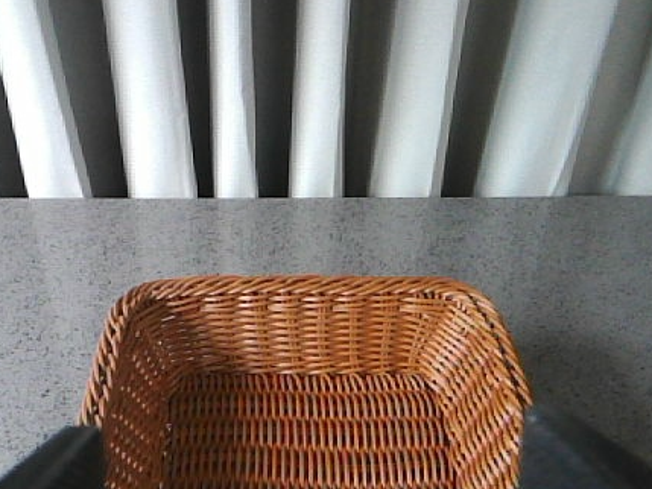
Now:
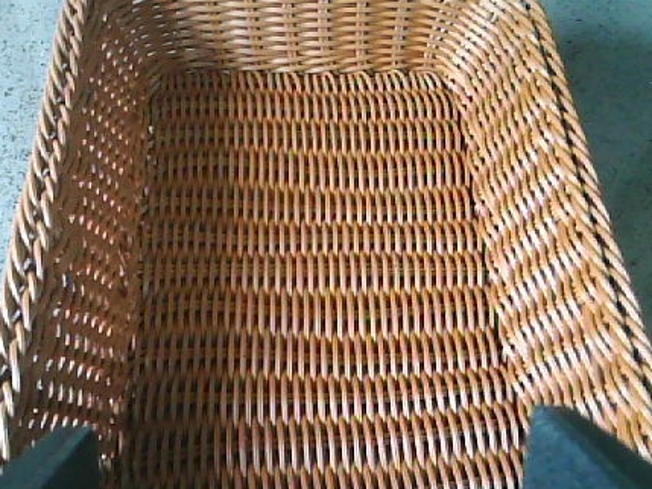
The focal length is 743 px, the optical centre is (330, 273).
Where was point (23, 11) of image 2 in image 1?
[65, 321]
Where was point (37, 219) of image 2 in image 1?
out of view
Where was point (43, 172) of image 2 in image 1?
hidden
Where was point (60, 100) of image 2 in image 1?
[95, 410]
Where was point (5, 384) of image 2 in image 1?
out of view
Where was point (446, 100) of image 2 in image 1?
[429, 400]
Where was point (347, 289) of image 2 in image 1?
out of view
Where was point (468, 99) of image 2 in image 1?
[448, 399]
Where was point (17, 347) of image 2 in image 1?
out of view
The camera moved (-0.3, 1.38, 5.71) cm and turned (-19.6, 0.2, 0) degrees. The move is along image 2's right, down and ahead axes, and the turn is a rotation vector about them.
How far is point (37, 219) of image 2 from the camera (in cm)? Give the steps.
Match in image 1: out of view, so can't triangulate
Estimated depth: about 30.0 cm
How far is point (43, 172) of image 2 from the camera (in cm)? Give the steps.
Match in image 1: hidden, so can't triangulate
Estimated depth: about 31.5 cm
